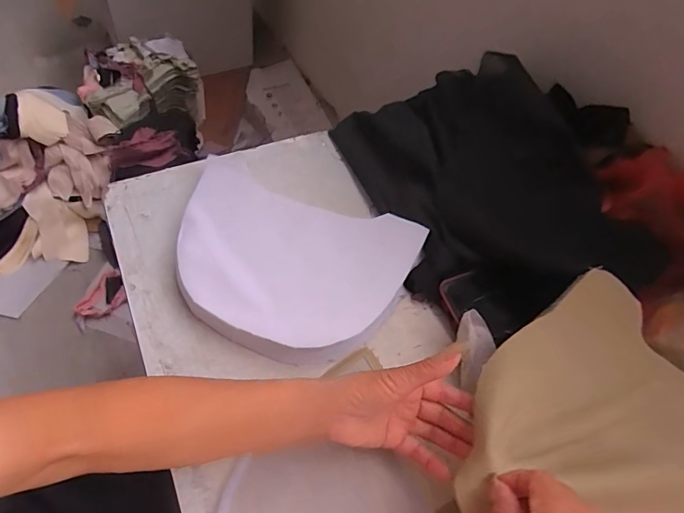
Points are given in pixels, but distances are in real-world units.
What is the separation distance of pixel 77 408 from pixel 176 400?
0.07m

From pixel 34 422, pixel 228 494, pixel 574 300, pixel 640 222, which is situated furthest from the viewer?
pixel 640 222

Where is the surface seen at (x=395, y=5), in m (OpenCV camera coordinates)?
(0.136, -0.662, 1.188)

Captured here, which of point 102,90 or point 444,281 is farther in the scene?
point 102,90

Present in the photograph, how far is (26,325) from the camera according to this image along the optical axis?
2.693ft

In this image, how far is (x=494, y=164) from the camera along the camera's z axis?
0.59m

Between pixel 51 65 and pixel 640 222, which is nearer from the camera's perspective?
pixel 640 222

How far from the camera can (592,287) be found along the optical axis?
44.1cm

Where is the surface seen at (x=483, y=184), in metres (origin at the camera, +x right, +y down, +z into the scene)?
(0.174, -0.090, 0.574)

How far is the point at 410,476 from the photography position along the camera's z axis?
0.40 meters

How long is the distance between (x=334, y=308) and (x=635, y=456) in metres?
0.27

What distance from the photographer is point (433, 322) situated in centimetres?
50.3

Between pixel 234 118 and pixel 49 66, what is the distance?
583 millimetres

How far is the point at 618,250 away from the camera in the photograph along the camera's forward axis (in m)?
0.56

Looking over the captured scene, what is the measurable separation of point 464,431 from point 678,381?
17.3cm

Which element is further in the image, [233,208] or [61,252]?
[61,252]

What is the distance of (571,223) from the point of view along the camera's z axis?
571mm

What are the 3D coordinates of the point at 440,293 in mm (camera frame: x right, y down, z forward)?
(108, 42, 506)

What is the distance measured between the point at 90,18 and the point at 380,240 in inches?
57.05

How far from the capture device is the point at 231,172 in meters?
0.52

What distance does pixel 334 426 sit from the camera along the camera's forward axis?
1.121 ft

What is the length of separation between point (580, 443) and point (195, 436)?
28.9 cm

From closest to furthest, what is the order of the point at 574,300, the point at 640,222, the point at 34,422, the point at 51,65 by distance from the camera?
the point at 34,422
the point at 574,300
the point at 640,222
the point at 51,65
